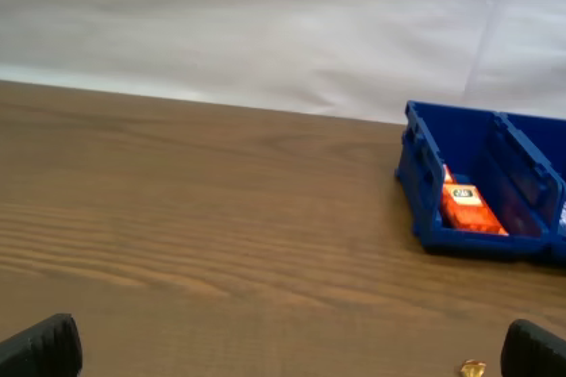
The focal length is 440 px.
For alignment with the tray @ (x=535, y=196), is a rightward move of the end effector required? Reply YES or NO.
YES
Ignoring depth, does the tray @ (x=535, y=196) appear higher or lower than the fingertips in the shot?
higher
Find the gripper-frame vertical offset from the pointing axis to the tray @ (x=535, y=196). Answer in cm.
9.9 centimetres down
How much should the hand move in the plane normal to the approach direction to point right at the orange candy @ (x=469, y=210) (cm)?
14.8 centimetres right, 11.9 centimetres down
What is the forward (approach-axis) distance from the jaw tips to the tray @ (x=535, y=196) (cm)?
roughly 26.5 centimetres
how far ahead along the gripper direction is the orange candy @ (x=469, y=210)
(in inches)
roughly 10.8 inches
